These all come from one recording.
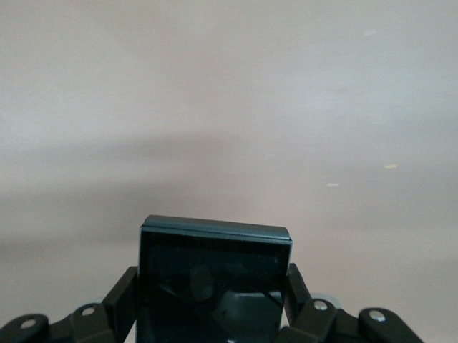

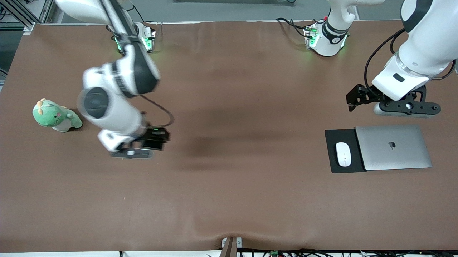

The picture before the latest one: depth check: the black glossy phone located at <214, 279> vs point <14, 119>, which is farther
point <14, 119>
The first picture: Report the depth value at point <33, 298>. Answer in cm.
around 44.8 cm
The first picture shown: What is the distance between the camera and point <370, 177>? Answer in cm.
around 38.6 cm
